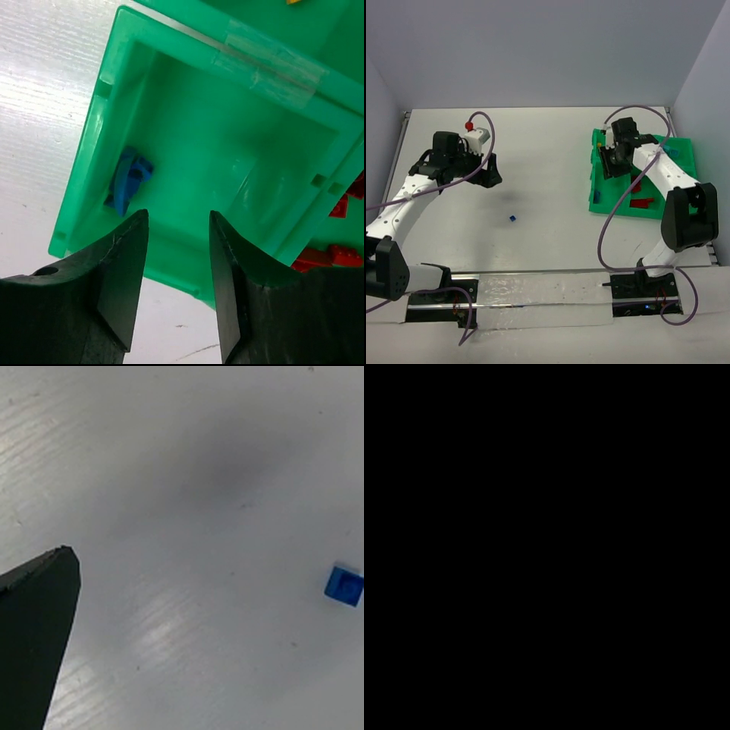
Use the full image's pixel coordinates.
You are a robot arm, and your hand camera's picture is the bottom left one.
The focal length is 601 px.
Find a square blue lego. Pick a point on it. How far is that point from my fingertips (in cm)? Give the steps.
Where the fingertips would meet: at (237, 563), depth ≈ 14.9 cm
Square blue lego: at (348, 585), depth ≈ 31.0 cm
Ahead = object depth − fingertip depth = 31.0 − 14.9 = 16.1 cm
Right of the fingertips ≈ 5.1 cm
Down from the fingertips ≈ 3.1 cm
Straight-line distance = √(ahead² + right² + down²) = √(16.1² + 5.1² + 3.1²) = 17.2 cm
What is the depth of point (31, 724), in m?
0.12
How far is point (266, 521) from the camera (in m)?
0.30
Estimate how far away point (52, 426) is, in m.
0.28
